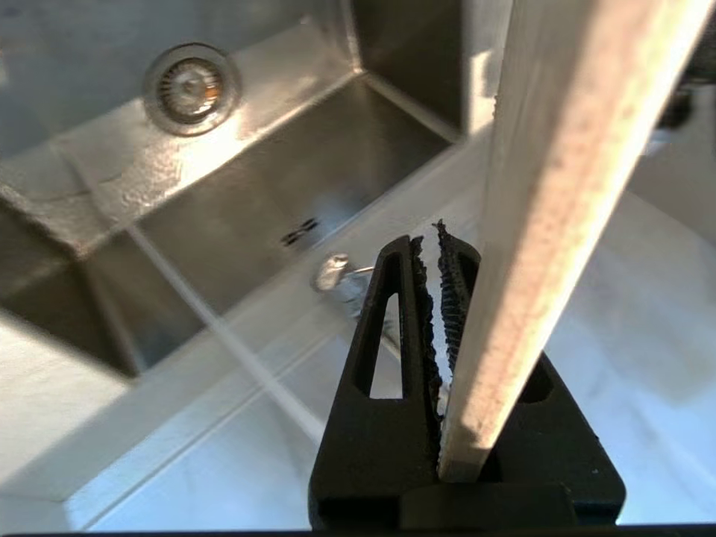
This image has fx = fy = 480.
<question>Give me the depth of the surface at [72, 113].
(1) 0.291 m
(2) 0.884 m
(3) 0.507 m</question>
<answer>(3) 0.507 m</answer>
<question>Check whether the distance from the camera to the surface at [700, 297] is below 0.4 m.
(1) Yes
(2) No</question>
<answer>(2) No</answer>
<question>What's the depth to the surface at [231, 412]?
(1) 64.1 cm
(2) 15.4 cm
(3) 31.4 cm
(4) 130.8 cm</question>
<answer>(1) 64.1 cm</answer>
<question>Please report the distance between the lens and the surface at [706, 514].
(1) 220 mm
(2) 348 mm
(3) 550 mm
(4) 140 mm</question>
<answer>(3) 550 mm</answer>
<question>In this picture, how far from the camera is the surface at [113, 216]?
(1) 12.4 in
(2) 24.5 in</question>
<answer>(2) 24.5 in</answer>
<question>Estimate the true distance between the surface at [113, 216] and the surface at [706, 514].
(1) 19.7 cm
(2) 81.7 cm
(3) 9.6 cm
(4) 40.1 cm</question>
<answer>(2) 81.7 cm</answer>
